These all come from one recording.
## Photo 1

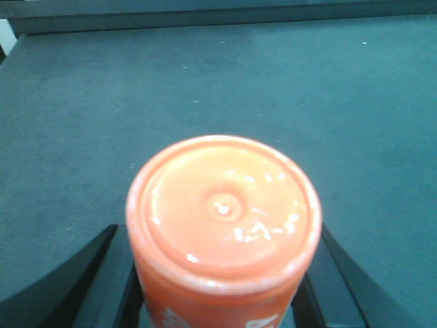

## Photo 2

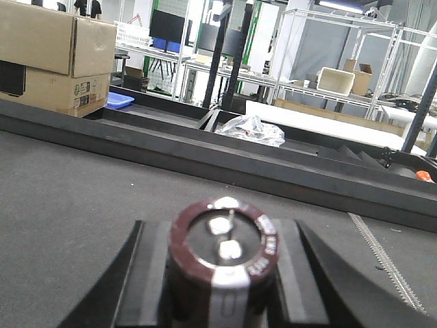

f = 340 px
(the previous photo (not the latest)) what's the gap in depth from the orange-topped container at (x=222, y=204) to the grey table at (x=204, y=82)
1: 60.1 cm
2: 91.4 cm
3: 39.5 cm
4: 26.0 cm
1: 60.1 cm
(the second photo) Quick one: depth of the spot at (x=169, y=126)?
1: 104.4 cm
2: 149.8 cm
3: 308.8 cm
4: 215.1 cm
1: 104.4 cm
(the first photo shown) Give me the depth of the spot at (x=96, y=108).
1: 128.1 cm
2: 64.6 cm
2: 64.6 cm
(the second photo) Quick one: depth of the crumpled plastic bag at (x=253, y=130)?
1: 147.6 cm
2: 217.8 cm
1: 147.6 cm
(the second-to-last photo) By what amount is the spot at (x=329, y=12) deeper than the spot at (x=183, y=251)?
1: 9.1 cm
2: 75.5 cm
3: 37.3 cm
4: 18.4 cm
2: 75.5 cm
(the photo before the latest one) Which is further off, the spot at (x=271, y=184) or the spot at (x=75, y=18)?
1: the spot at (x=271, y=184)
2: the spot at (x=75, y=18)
2: the spot at (x=75, y=18)
